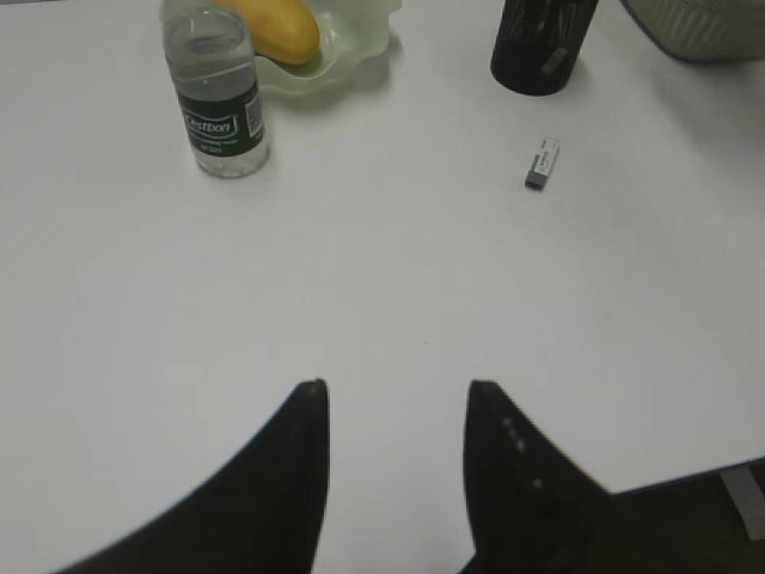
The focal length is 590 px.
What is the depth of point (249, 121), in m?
0.443
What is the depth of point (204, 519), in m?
0.071
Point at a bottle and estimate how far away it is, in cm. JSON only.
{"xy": [216, 101], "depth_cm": 41.9}
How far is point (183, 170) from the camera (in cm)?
48.8
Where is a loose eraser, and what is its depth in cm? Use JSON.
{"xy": [544, 163], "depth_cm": 51.7}
